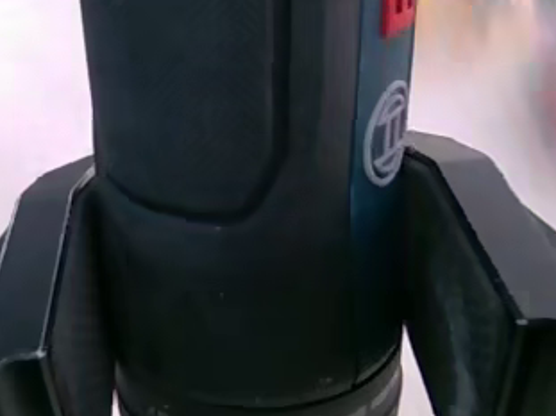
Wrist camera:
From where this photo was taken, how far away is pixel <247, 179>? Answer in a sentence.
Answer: The distance from the camera to pixel <247, 179> is 6.7cm.
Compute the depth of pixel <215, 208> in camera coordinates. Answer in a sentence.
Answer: Pixel <215, 208> is at a depth of 6.8cm.
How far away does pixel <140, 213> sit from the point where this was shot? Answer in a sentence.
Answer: Pixel <140, 213> sits 7.2cm from the camera.
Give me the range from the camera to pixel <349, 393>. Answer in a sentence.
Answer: The camera is separated from pixel <349, 393> by 8.3cm.
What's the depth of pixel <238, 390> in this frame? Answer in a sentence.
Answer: Pixel <238, 390> sits 7.9cm from the camera.
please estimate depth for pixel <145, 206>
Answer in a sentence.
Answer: Pixel <145, 206> has a depth from the camera of 7.2cm.
